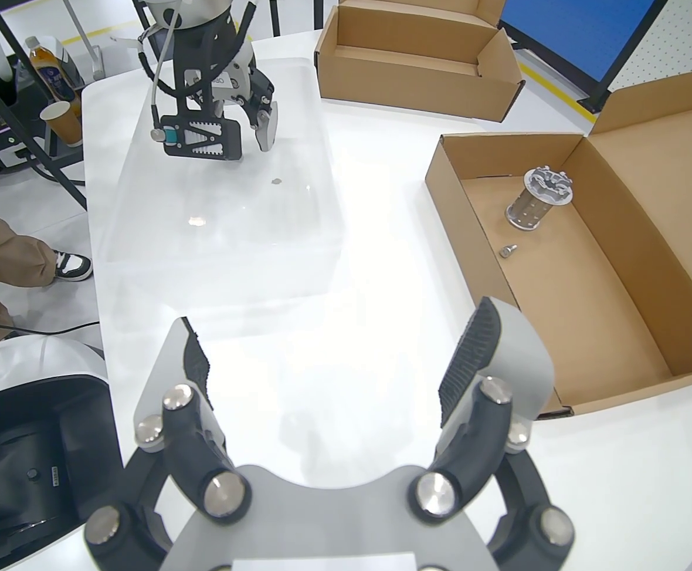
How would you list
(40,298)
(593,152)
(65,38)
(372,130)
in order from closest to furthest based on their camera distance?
(593,152) → (372,130) → (40,298) → (65,38)

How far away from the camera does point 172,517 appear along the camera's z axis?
20.6cm

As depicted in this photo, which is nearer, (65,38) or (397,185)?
(397,185)

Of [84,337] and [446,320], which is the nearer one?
[446,320]

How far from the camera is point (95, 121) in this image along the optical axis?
42.3cm

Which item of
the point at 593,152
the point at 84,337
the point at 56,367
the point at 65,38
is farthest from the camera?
the point at 65,38

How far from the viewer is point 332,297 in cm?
30.5

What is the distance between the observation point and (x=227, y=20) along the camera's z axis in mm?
245

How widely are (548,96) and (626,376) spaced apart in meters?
1.901

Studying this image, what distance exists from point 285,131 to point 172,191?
0.184 meters

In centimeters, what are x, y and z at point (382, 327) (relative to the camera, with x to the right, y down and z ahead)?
(3.8, 4.6, 29.4)

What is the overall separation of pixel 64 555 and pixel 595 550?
2.285ft

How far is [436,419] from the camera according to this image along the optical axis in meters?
0.255

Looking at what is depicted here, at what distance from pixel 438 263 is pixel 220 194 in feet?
0.954

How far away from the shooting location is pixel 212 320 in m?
0.285

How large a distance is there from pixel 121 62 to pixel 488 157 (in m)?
2.394

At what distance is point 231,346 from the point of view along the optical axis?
10.83 inches

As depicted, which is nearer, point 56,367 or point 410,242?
point 410,242

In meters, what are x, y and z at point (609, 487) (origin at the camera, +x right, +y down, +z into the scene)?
(0.239, 0.184, 0.233)

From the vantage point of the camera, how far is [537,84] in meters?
1.561

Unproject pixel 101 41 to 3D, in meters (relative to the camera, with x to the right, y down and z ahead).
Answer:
(-1.713, -1.699, 1.746)

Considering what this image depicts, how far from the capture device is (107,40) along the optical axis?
5.781 ft

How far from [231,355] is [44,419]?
567 mm
